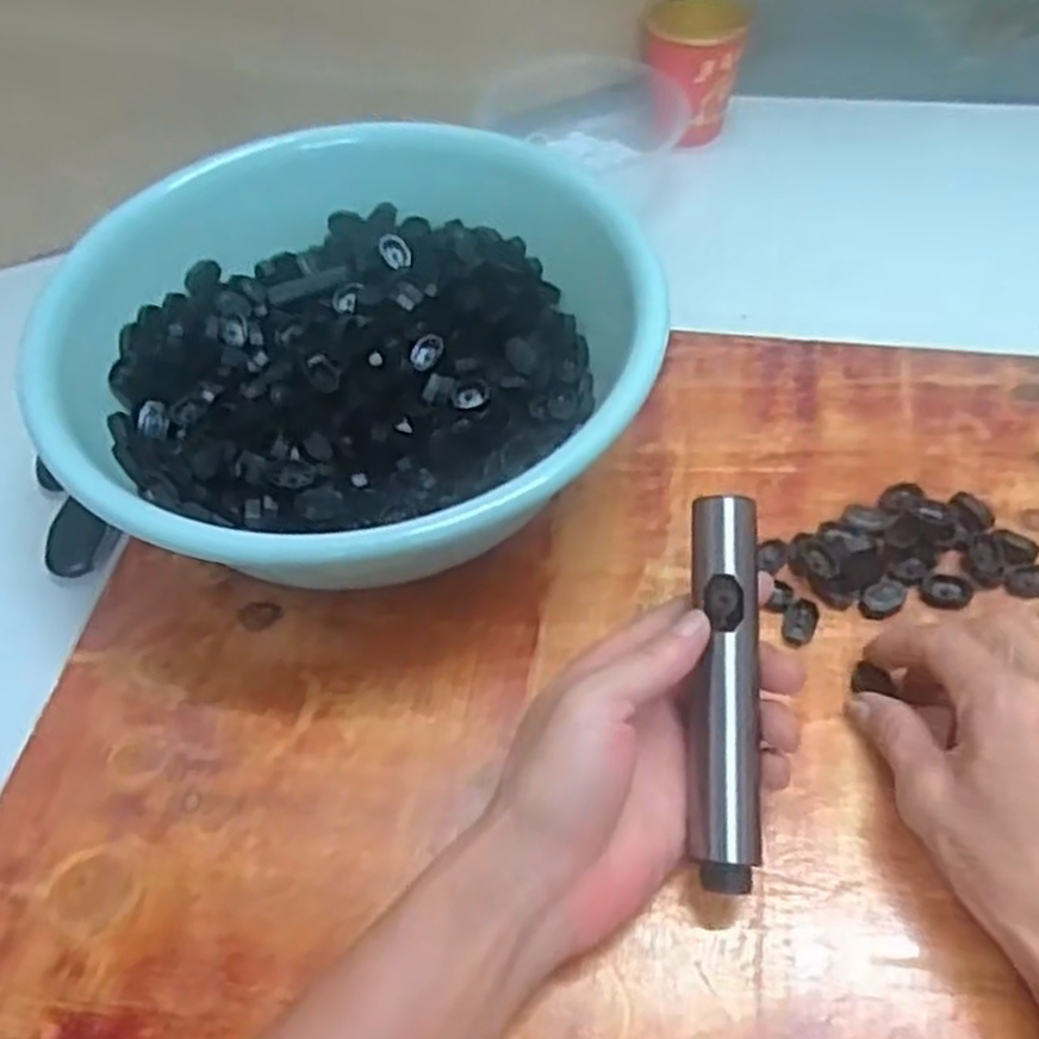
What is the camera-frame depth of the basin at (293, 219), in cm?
49.3
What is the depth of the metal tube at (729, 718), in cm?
37.3
